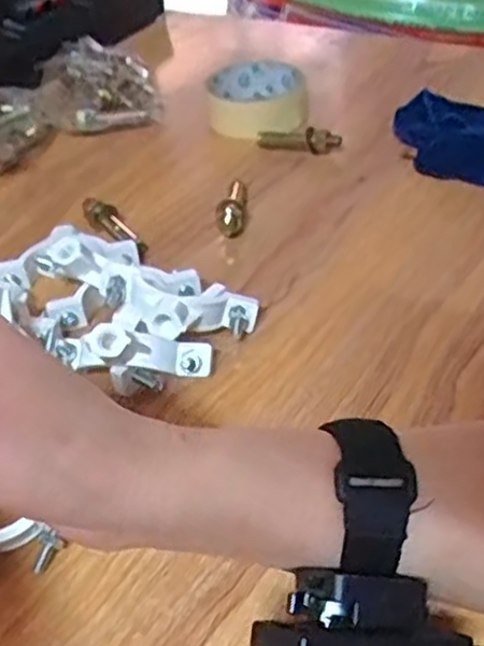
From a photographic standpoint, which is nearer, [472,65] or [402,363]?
[402,363]

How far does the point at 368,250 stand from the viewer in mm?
502

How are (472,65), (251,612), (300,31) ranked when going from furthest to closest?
(300,31)
(472,65)
(251,612)

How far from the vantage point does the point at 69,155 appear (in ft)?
2.142

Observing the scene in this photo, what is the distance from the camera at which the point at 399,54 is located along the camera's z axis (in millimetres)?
788

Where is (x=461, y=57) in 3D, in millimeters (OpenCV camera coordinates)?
(211, -252, 754)

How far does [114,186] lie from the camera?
604mm

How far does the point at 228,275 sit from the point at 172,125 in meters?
0.235

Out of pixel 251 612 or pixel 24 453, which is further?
pixel 251 612

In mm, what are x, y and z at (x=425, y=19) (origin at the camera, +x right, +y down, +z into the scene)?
(213, -348, 917)

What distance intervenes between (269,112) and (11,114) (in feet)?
0.727

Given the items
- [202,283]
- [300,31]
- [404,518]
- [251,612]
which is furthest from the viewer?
[300,31]

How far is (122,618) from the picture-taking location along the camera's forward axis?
0.992ft

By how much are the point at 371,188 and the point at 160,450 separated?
37.3 centimetres

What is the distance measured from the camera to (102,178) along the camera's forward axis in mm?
613

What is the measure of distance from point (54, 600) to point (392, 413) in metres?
0.183

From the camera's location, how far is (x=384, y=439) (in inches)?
10.44

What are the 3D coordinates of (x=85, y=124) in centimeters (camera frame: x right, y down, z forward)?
(-12.8, -16.2, 65.6)

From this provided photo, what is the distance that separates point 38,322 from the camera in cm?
43.7

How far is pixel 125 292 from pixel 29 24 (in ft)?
1.447

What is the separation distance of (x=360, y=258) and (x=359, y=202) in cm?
6.7

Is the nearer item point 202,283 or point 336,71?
point 202,283

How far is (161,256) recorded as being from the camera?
0.546 metres
